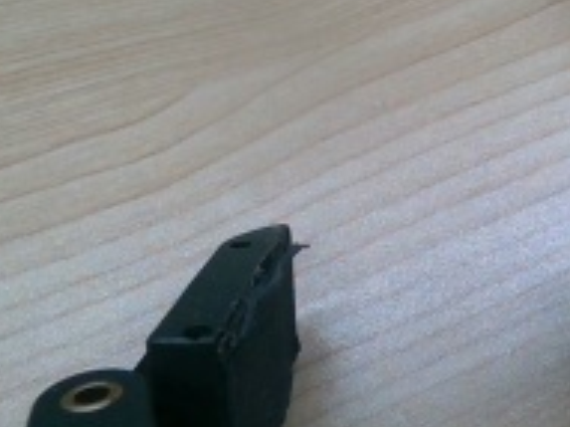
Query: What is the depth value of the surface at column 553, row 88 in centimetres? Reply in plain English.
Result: The depth of the surface at column 553, row 88 is 13.3 centimeters.
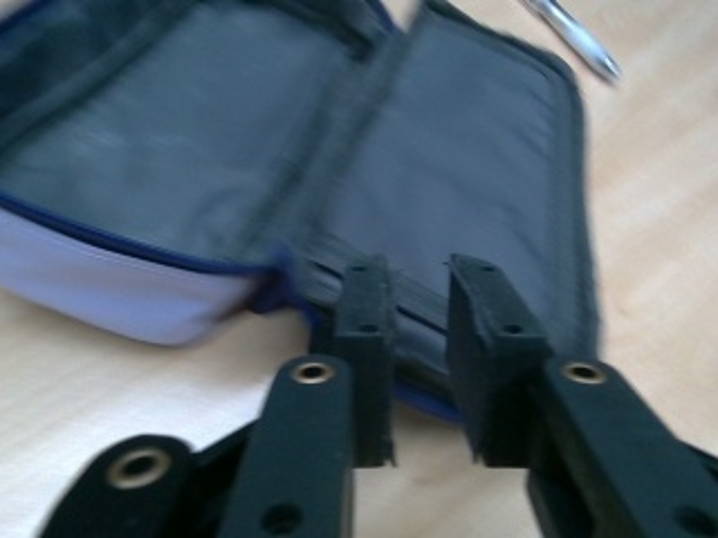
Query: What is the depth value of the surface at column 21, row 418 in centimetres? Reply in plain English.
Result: The depth of the surface at column 21, row 418 is 14.7 centimeters.
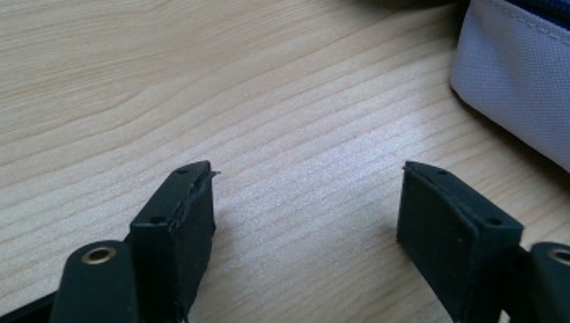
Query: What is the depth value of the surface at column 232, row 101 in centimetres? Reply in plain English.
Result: The depth of the surface at column 232, row 101 is 13.5 centimeters.
